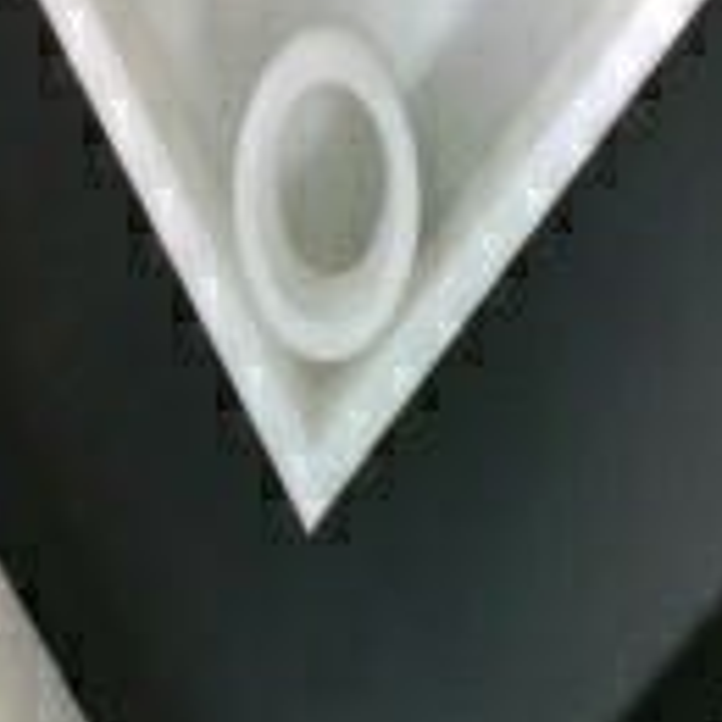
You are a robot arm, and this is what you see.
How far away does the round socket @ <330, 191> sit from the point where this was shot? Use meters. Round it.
It's roughly 0.18 meters from the lens.

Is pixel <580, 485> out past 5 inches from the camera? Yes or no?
Yes.

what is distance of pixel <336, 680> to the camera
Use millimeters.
That's 201 millimeters.

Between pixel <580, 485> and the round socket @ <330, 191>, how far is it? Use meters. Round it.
I get 0.07 meters.

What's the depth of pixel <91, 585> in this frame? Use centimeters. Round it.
I'd say 20 centimeters.

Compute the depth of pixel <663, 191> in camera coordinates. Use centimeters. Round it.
18 centimeters, roughly.

